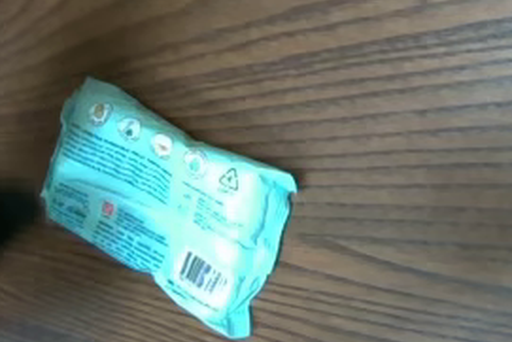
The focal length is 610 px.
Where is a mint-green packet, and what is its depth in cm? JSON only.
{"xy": [178, 205], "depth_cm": 27.9}
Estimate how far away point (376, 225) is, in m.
0.26
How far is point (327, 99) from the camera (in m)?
0.27
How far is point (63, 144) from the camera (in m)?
0.31
